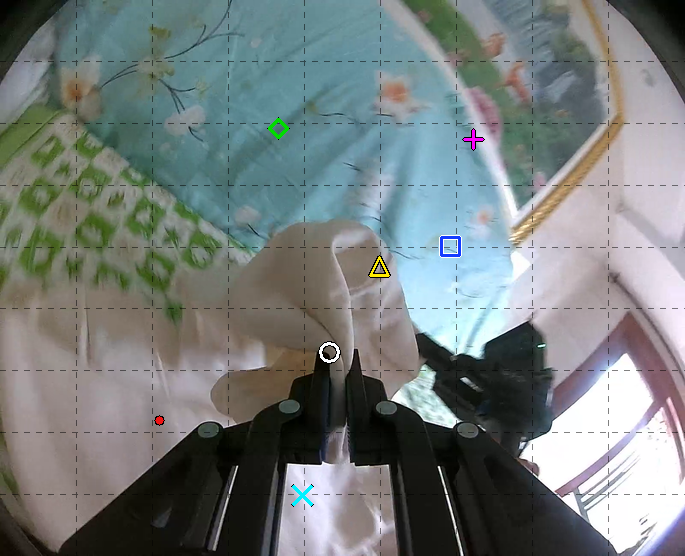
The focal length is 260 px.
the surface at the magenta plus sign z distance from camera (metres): 0.36
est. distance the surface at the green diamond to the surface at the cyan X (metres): 0.36
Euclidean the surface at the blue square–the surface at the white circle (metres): 0.40
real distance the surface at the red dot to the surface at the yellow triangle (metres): 0.18
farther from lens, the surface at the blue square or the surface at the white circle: surface at the blue square
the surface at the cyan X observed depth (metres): 0.18
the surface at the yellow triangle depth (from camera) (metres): 0.16
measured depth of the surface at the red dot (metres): 0.13
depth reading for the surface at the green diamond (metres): 0.23
